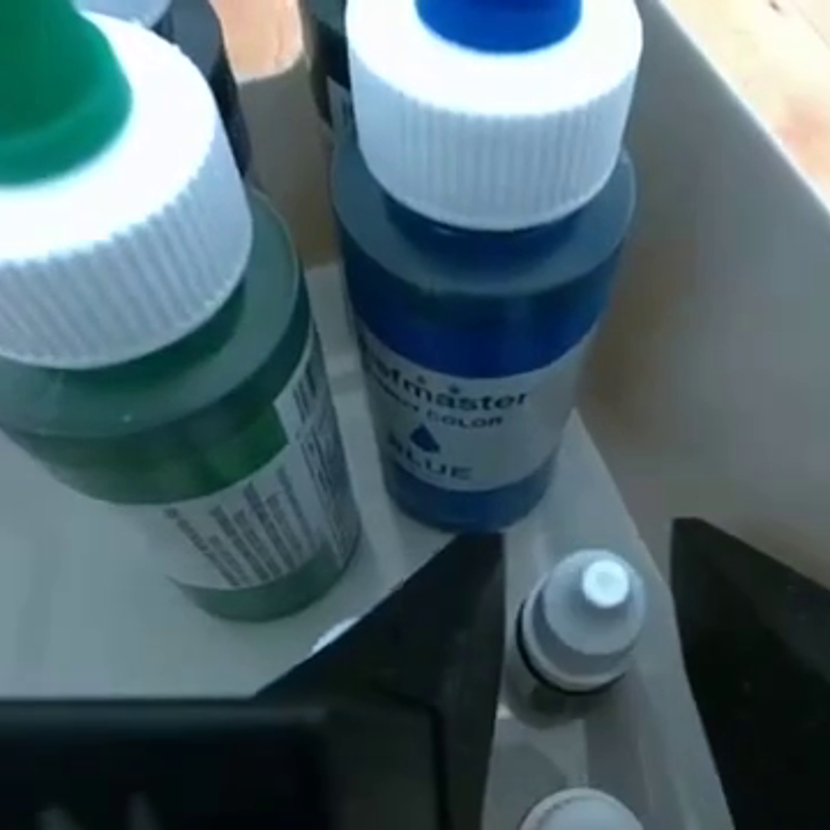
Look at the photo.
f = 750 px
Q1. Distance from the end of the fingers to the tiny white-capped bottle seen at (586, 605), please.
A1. 1.0 centimeters

